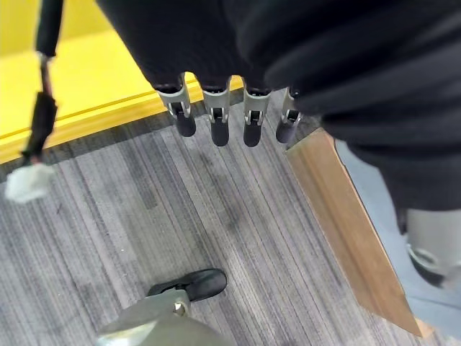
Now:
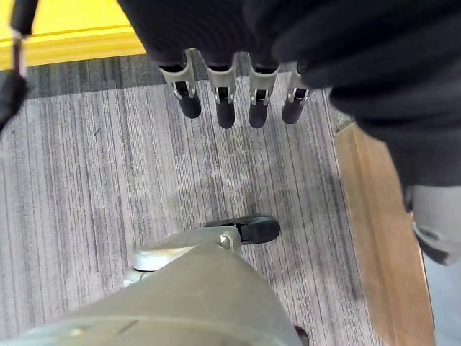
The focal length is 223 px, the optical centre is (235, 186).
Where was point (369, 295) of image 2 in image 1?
[349, 277]
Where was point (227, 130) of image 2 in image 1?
[192, 171]
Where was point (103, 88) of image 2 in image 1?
[53, 162]
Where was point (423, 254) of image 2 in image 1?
[380, 240]
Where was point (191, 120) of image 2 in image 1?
[155, 170]
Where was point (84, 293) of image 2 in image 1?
out of view
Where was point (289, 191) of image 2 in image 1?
[262, 211]
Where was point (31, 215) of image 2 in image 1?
[13, 315]
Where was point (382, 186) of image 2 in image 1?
[335, 191]
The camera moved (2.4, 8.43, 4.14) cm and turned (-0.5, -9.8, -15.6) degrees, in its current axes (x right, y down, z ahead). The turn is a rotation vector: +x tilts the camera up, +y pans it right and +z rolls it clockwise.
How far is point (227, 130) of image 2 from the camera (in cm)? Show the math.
Same point in image 1: (192, 171)
Lens distortion: small
Corrected for the turn = (192, 171) rotated by (0.5, 9.8, 15.6) degrees = (236, 164)
Disparity in y = 164 - 130 = 34 px
Pixels from centre = 164 - 186 = -22 px
Depth = (focal length * move down - pixels from centre * move ahead) / disparity = (223 * 8.43 - (-22) * 4.14) / 34 = (1879.89 - (-91.08)) / 34 = 1970.97 / 34 = 58.0 cm
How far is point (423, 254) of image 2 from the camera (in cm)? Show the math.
Same point in image 1: (380, 240)
Lens distortion: small
Corrected for the turn = (380, 240) rotated by (0.5, 9.8, 15.6) degrees = (417, 292)
Disparity in y = 292 - 254 = 38 px
Pixels from centre = 292 - 186 = 106 px
Depth = (focal length * move down - pixels from centre * move ahead) / disparity = (223 * 8.43 - 106 * 4.14) / 38 = (1879.89 - 438.84) / 38 = 1441.05 / 38 = 37.9 cm
